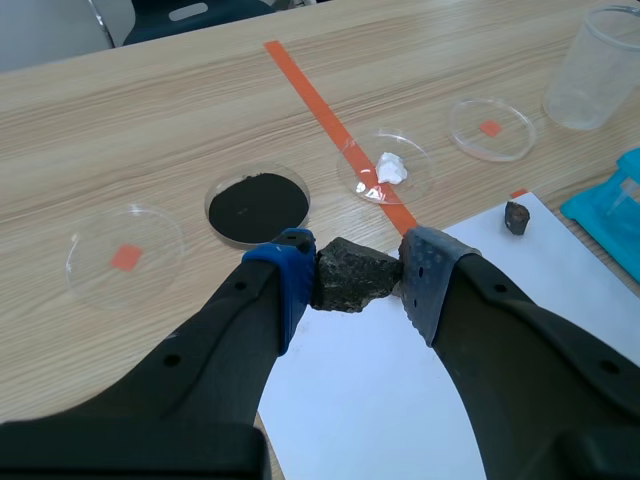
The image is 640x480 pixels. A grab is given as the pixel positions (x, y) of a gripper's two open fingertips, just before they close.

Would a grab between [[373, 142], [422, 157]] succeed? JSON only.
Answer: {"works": false, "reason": "misses"}

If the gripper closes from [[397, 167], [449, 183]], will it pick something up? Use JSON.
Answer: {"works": false, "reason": "finger_hits_object"}

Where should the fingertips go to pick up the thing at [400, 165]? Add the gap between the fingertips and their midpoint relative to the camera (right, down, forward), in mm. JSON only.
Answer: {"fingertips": [[365, 166], [418, 178]], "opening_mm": 50, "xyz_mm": [63, -69, 364]}

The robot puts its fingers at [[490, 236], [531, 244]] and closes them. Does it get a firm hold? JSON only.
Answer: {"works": false, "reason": "misses"}

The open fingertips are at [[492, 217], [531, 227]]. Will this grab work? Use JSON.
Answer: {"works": true}

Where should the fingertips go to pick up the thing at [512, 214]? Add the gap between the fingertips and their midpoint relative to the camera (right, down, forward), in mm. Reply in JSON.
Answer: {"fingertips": [[489, 220], [534, 223]], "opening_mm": 39, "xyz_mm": [162, -22, 336]}

